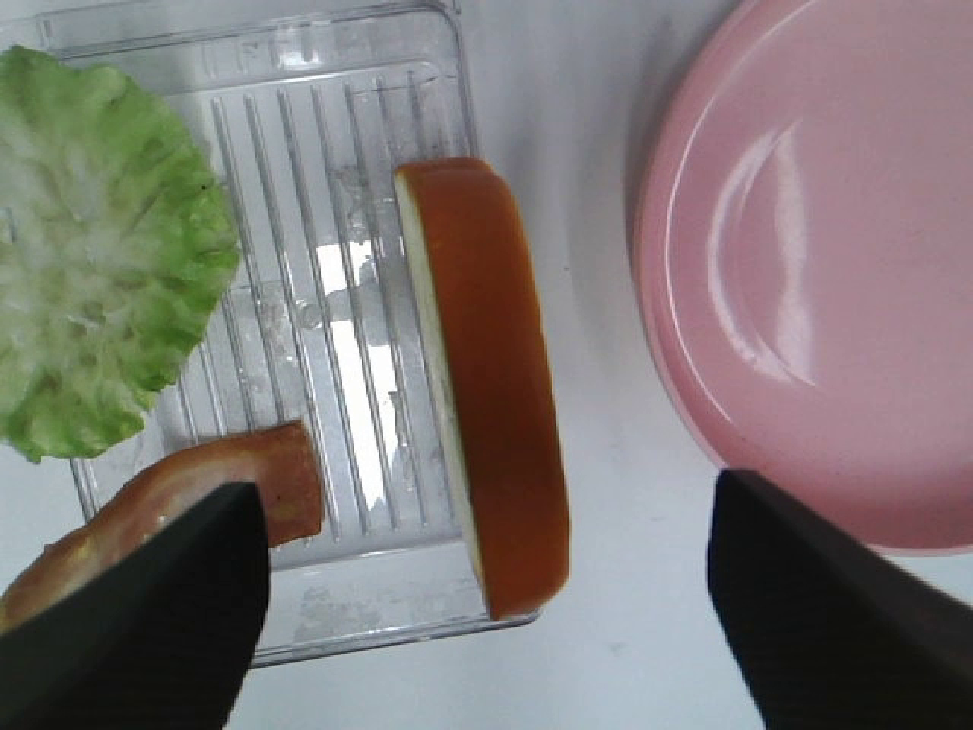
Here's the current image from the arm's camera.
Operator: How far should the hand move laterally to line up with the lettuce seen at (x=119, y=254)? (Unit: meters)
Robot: left 0.112
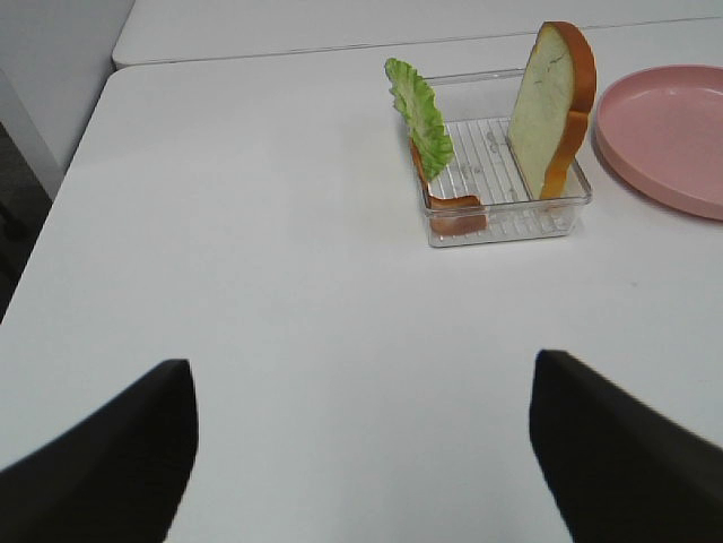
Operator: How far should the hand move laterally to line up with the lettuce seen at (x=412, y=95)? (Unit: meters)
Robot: right 0.052
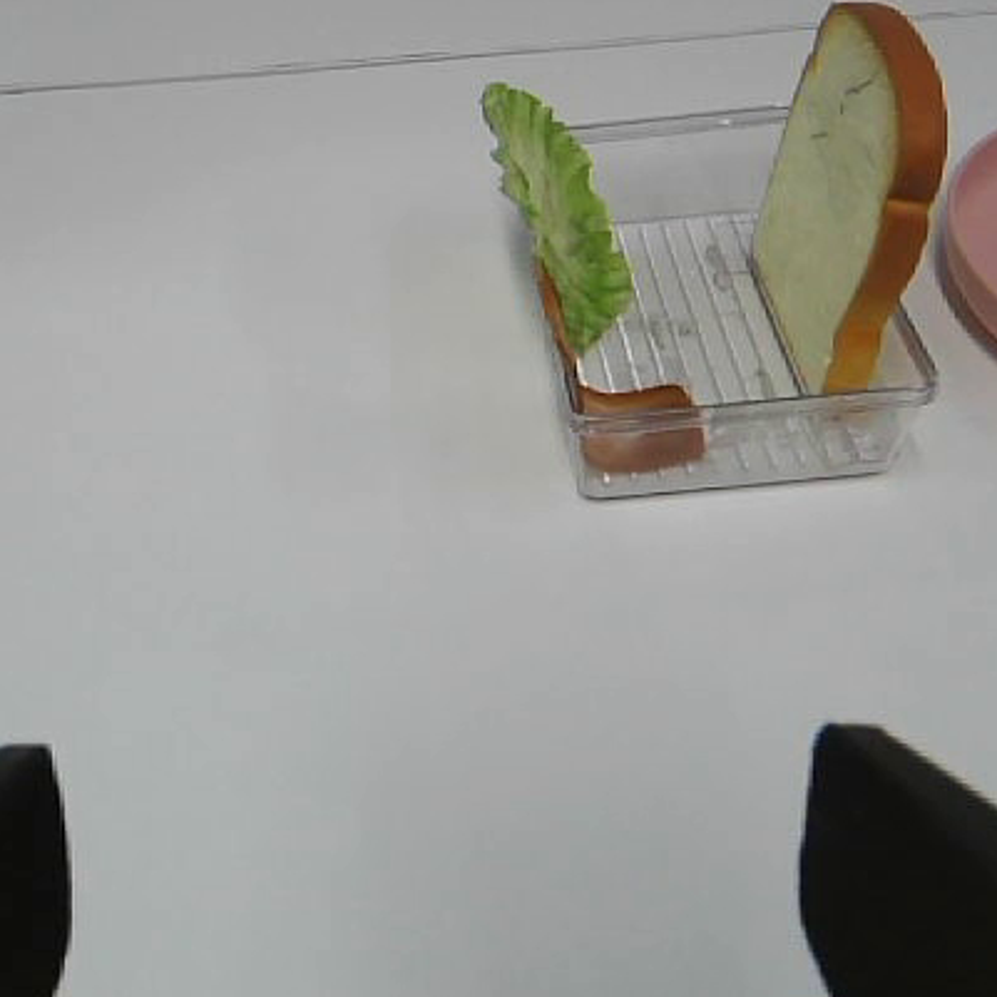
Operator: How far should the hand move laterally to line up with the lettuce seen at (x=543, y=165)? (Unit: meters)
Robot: right 0.052
